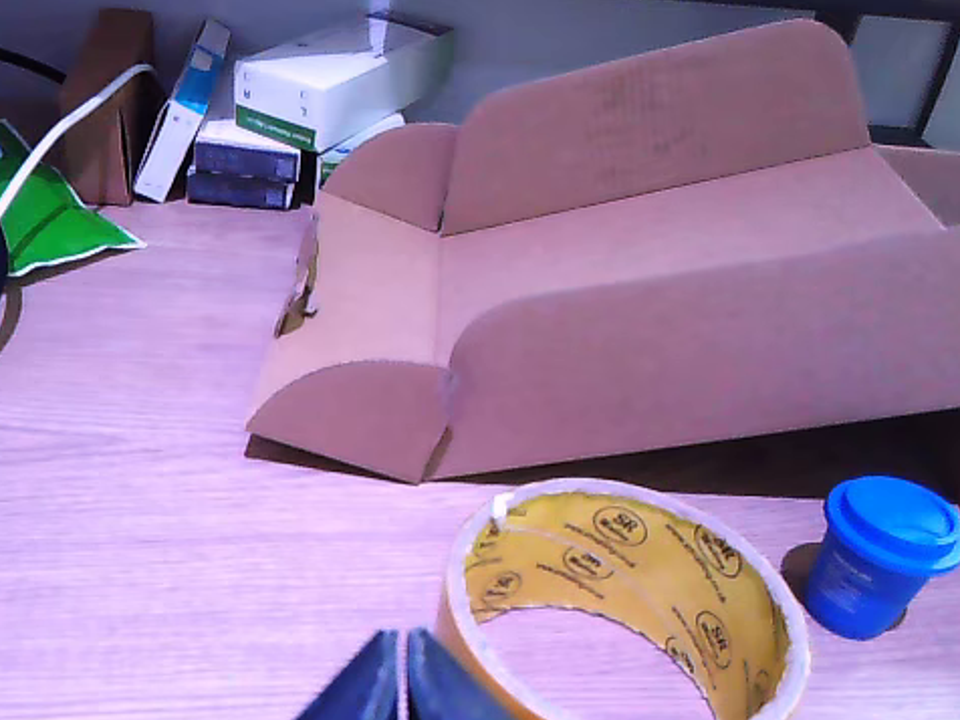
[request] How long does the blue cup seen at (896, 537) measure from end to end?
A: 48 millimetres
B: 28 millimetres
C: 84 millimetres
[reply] A
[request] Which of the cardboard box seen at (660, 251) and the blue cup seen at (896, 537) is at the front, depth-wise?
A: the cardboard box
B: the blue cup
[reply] B
